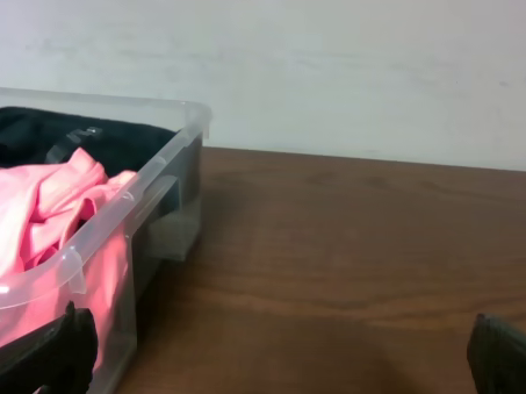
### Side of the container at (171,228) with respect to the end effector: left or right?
Left

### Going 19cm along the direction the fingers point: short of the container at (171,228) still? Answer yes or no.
Yes

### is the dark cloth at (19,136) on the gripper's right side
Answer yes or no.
No

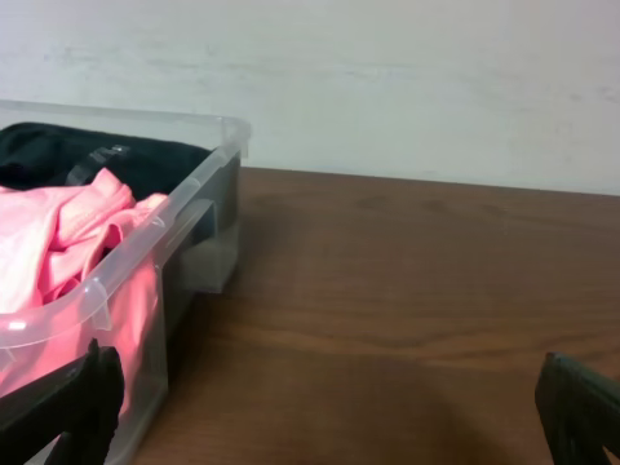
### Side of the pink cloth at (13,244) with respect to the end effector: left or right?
Left

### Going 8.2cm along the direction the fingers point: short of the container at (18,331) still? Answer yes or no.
No

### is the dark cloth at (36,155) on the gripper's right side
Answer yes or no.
No

